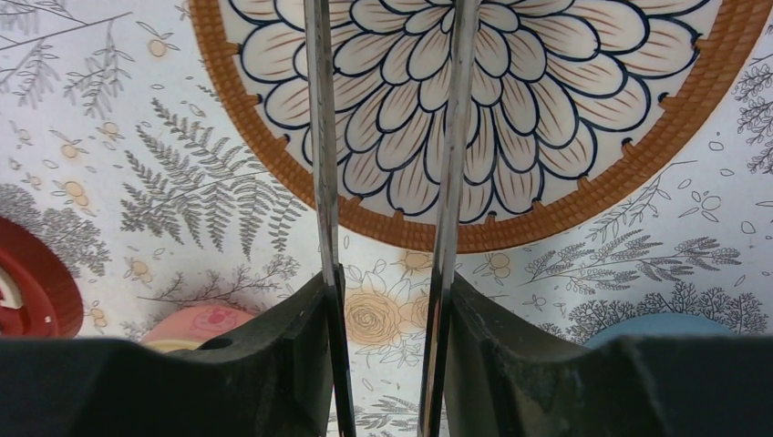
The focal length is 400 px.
<question>Work out how far left or right the red lid is from the claw.</question>
<answer>9 inches to the left</answer>
<question>quick check: the patterned dish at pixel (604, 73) left or right of the tool tip</question>
<answer>right</answer>
<question>Along the line the hand is pointing, how far ahead of the fingertips does the patterned dish lie?</question>
<answer>approximately 3 inches</answer>
